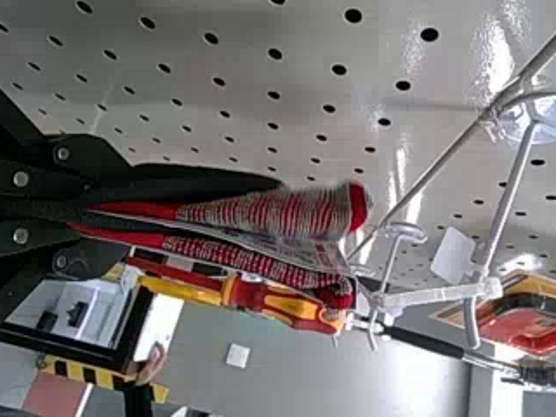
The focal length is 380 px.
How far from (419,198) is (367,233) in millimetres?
103

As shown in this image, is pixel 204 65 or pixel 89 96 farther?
pixel 89 96

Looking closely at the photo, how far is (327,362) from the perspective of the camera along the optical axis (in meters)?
2.688

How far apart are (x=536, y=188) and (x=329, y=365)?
273.2cm

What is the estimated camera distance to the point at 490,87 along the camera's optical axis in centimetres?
15.0

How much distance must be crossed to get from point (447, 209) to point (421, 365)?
9.009ft

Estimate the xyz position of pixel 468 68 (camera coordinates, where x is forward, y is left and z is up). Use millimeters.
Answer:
(144, -76, 56)

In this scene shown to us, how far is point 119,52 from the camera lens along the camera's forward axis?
0.194m

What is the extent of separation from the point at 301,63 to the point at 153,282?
0.355 metres

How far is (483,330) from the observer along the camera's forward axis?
0.318 metres

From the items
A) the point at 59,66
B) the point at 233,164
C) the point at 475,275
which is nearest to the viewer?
the point at 475,275

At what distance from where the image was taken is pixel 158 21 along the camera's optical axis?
16.6 centimetres

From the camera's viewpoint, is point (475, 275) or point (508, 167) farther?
point (508, 167)

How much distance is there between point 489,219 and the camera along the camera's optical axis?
25.7 centimetres

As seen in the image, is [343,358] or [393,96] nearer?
[393,96]

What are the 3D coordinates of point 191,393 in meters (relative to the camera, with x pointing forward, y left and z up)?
(2.728, 0.611, -1.327)

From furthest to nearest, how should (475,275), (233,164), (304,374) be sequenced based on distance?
(304,374) → (233,164) → (475,275)

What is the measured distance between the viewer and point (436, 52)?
0.141 meters

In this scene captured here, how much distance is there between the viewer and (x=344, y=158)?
0.234 m

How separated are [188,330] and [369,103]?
2954 mm

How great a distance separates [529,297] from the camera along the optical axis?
25.4cm

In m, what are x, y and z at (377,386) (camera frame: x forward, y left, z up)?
(2.592, -0.703, -1.253)

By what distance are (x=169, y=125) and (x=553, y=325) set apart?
331mm
